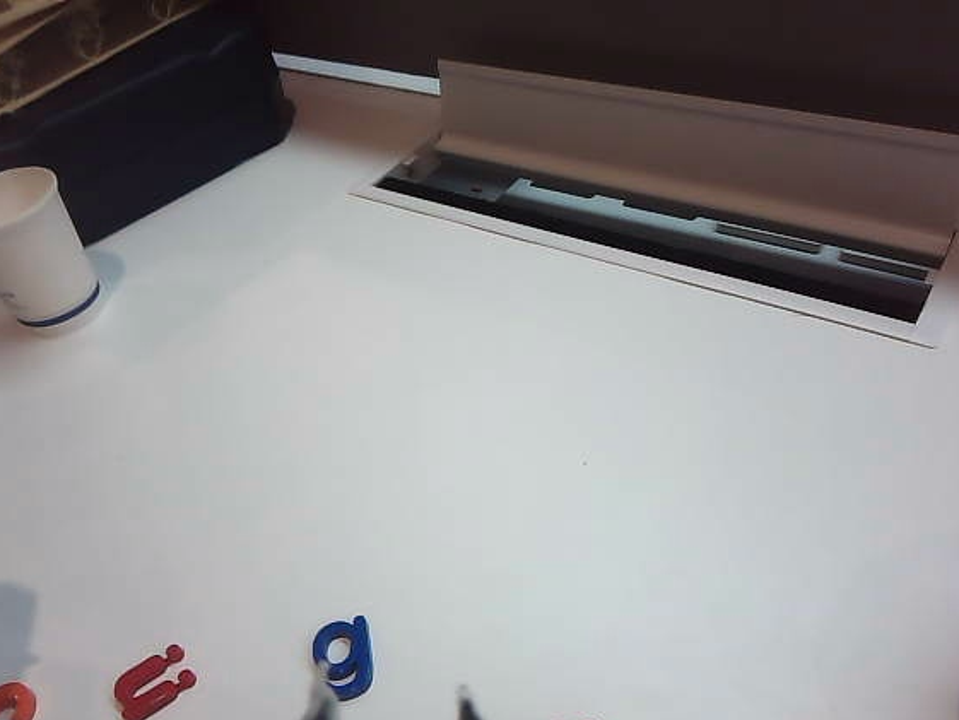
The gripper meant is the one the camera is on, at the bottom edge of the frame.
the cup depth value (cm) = 44.0
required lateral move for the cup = left
